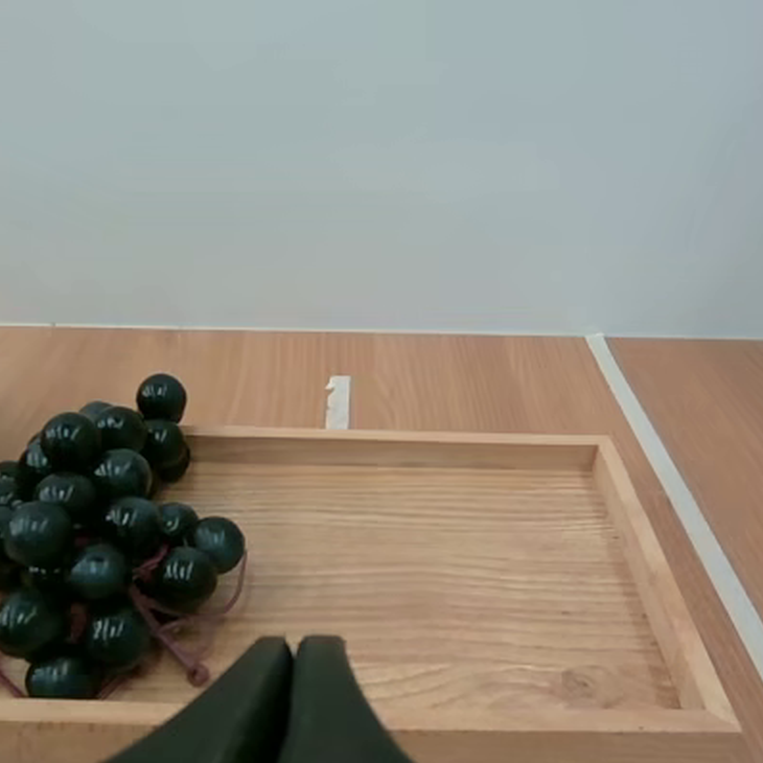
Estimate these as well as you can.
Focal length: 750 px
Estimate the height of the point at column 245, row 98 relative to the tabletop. Its height is 13.8 centimeters.
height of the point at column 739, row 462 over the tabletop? Its height is 0.0 centimeters.
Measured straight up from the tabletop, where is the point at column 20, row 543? Its height is 6.0 centimeters.
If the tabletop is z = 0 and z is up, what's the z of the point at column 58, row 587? Its height is 4.5 centimeters.
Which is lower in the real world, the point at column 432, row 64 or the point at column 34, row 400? It's the point at column 34, row 400.
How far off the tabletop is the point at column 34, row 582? Its height is 4.6 centimeters.
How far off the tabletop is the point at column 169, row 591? It's 3.8 centimeters up.
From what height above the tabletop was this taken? The camera is at 21.7 centimeters.
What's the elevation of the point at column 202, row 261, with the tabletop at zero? Its height is 4.5 centimeters.
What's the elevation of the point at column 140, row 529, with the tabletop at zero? It's 5.0 centimeters up.
